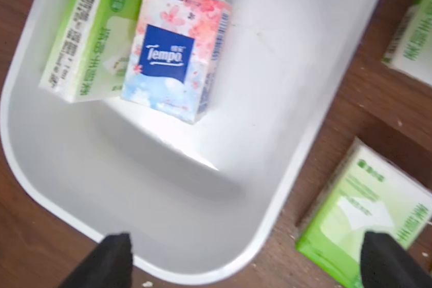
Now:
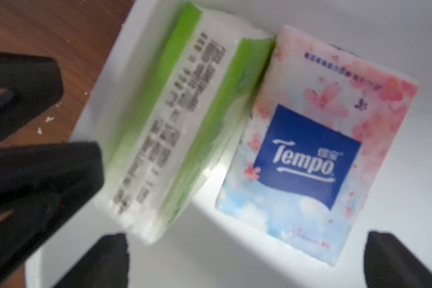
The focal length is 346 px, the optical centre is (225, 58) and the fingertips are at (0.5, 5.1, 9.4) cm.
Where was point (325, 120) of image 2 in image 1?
[173, 29]
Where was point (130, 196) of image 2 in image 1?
[58, 77]
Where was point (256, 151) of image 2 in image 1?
[139, 55]
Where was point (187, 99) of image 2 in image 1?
[83, 15]
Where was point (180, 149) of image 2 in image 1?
[82, 43]
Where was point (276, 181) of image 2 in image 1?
[150, 71]
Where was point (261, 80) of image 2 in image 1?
[138, 13]
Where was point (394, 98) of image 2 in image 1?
[209, 9]
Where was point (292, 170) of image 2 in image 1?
[158, 62]
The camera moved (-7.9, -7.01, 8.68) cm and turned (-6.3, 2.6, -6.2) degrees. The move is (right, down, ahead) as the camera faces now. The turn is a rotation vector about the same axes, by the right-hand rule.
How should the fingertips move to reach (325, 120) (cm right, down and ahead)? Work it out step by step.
In image 1: (173, 29)
Lens distortion: small
Without the rotation = (173, 29) rotated by (6.3, -2.6, 6.2) degrees = (161, -17)
Disparity in x = 161 - 325 = -164 px
Pixels from centre = 161 - 225 = -64 px
Depth = (focal length * move right - pixels from centre * move ahead) / disparity = (346 * (-7.9) - (-64) * 8.68) / (-164) = (-2733.4 - (-555.52)) / (-164) = -2177.88 / (-164) = 13.3 cm
Right of the camera ~ 3.8 cm
Down from the camera ~ 2.2 cm
From the fingertips = (right, down, depth) - fingertips = (3.8, 2.2, 13.3) - (0.5, 5.1, 9.4) = (3.3, -2.9, 3.9) cm
Between the fingers? no
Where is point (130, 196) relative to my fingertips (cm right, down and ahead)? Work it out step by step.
In image 1: (58, 77)
Lens distortion: small
Without the rotation = (58, 77) rotated by (6.3, -2.6, 6.2) degrees = (39, 19)
Disparity in y = 19 - 196 = -177 px
Pixels from centre = 19 - 58 = -39 px
Depth = (focal length * move down - pixels from centre * move ahead) / disparity = (346 * (-7.01) - (-39) * 8.68) / (-177) = (-2425.46 - (-338.52)) / (-177) = -2086.94 / (-177) = 11.8 cm
Right of the camera ~ -3.2 cm
Down from the camera ~ 4.4 cm
From the fingertips = (right, down, depth) - fingertips = (-3.2, 4.4, 11.8) - (0.5, 5.1, 9.4) = (-3.7, -0.7, 2.4) cm
Between the fingers? no
